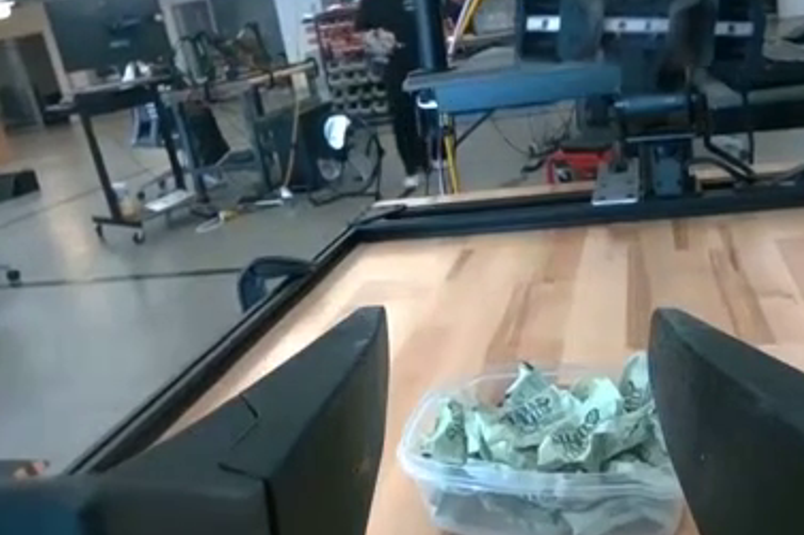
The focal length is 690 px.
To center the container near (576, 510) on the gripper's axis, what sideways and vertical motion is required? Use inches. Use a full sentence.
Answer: In gripper coordinates, pointing the fingers straight at the container near (576, 510) calls for a shift of 1.5 in right and 6.2 in down.
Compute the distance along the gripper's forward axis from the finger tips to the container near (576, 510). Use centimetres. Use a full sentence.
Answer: The approach-axis offset between the TCP and the container near (576, 510) is 13.1 cm.
